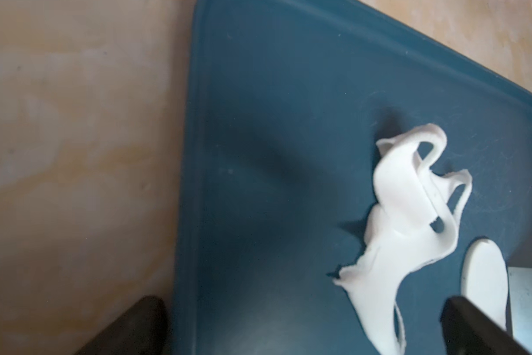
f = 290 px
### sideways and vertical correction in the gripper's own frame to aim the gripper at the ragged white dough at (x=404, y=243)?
5.6 centimetres right; 2.6 centimetres down

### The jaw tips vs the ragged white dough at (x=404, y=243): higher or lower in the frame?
lower

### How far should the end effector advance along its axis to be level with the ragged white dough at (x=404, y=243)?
5.7 centimetres

